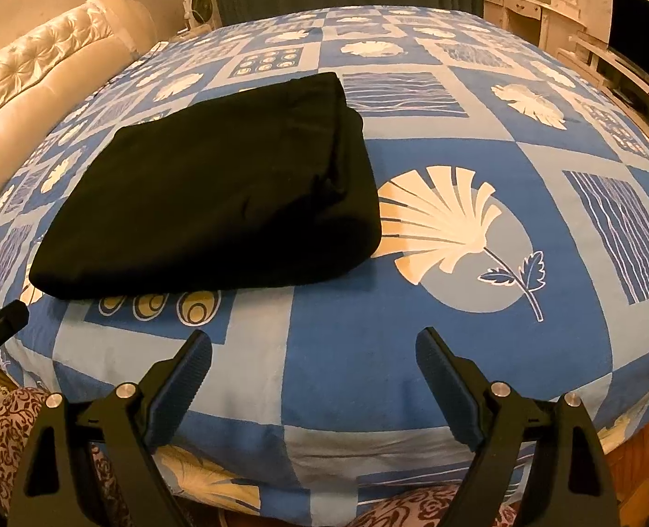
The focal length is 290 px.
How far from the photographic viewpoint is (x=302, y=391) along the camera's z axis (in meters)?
0.141

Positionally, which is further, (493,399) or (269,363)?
(269,363)

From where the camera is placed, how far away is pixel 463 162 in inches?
8.96

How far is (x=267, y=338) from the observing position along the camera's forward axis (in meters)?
0.160

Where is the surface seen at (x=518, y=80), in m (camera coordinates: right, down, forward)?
(0.355, -0.327, 0.347)

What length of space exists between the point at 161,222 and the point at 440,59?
1.739ft

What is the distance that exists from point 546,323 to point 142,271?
257mm

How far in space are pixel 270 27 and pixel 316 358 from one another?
1.146 metres

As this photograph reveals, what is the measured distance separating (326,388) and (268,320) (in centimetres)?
5.4

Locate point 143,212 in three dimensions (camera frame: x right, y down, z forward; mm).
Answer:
(-131, -36, 175)

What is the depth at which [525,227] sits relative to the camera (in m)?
0.182

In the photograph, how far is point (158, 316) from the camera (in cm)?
17.5

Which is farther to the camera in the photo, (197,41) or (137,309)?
(197,41)

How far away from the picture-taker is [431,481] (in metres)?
0.135

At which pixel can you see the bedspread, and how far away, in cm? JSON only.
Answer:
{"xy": [406, 326], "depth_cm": 15.6}

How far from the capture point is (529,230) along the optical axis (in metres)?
0.180

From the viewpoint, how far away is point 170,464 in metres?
0.187

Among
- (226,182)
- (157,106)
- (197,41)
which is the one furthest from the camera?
(197,41)
